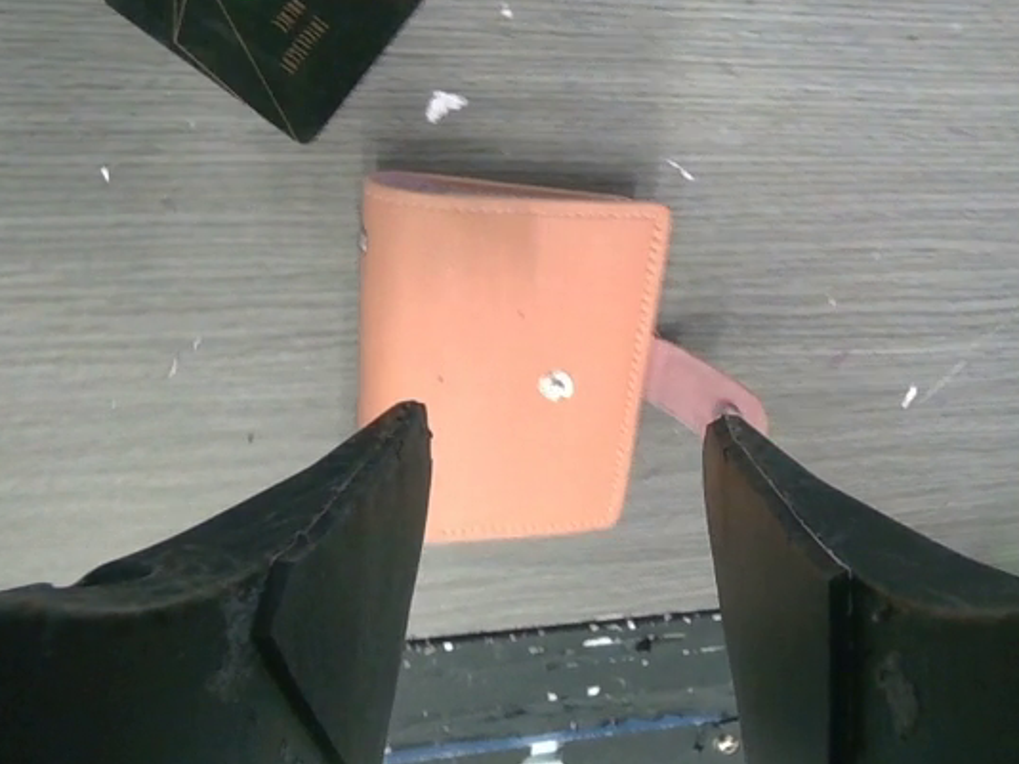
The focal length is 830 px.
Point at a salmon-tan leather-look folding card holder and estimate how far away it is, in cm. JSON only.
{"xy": [514, 270], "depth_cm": 21.0}
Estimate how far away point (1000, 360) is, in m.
0.286
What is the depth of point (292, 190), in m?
0.209
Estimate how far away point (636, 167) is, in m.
0.225
